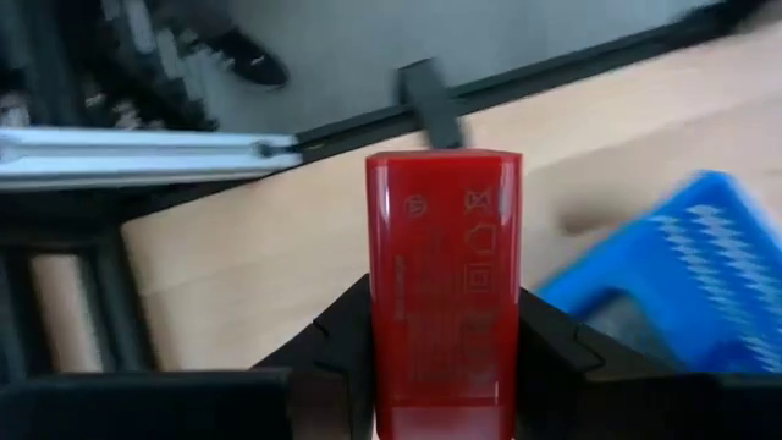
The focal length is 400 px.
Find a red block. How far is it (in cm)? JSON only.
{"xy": [444, 196], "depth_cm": 6.5}
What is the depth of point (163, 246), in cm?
23.0
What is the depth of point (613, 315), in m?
0.223
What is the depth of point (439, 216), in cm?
6.6
